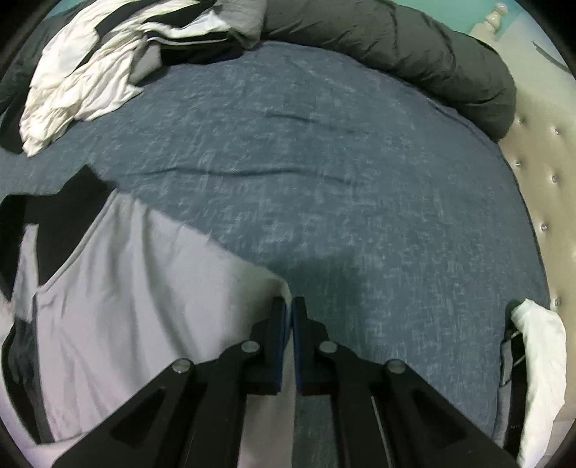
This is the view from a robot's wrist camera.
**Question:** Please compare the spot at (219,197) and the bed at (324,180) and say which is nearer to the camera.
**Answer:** Closer: the spot at (219,197)

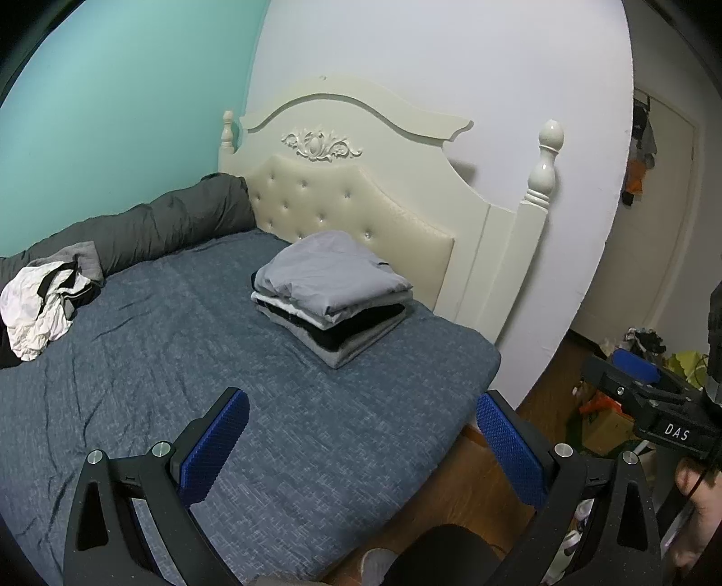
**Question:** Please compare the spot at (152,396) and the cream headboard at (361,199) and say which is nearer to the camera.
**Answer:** Closer: the spot at (152,396)

